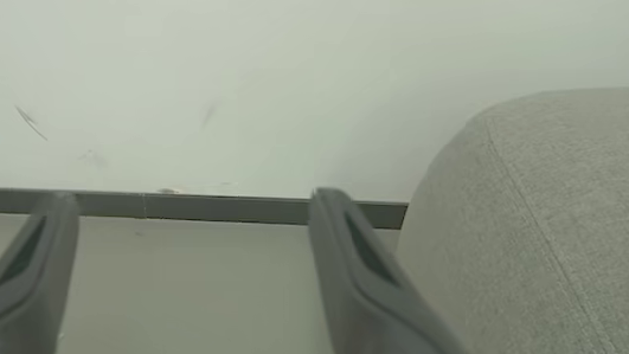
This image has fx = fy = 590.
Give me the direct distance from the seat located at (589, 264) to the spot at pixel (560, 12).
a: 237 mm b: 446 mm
b
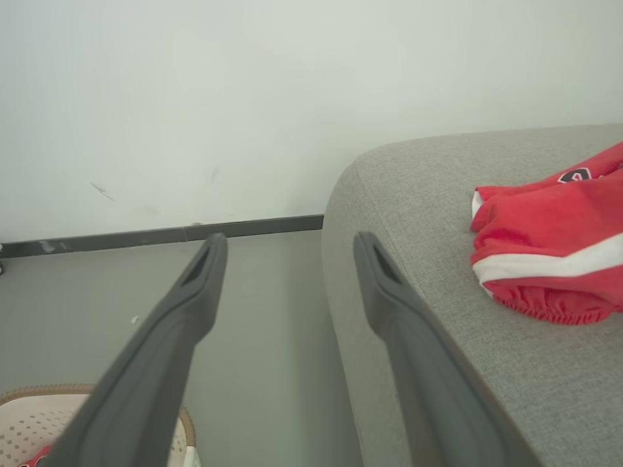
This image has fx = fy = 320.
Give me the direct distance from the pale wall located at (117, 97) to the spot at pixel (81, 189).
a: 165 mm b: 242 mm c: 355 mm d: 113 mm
b
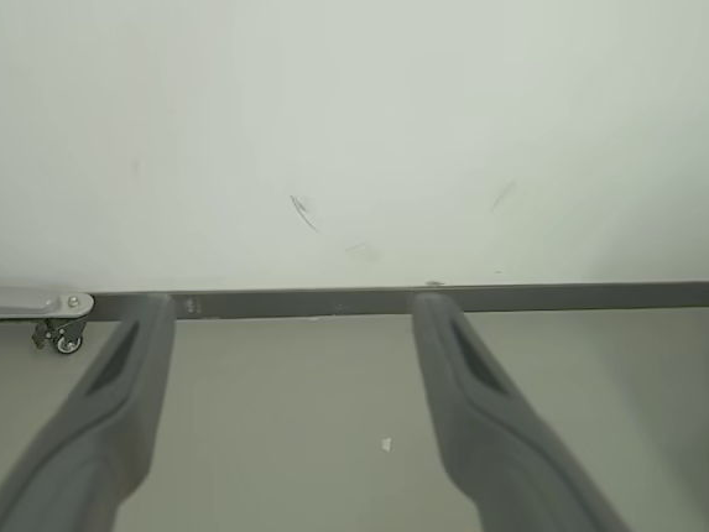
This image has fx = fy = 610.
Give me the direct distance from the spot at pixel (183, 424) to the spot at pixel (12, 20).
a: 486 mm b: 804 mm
a
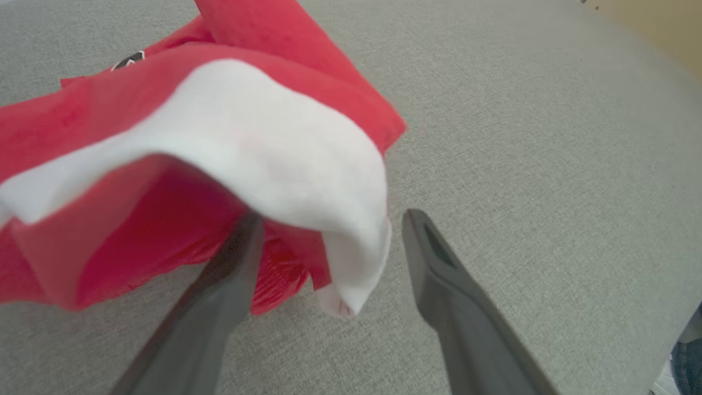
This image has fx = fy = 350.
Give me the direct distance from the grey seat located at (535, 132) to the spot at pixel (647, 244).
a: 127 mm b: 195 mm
a
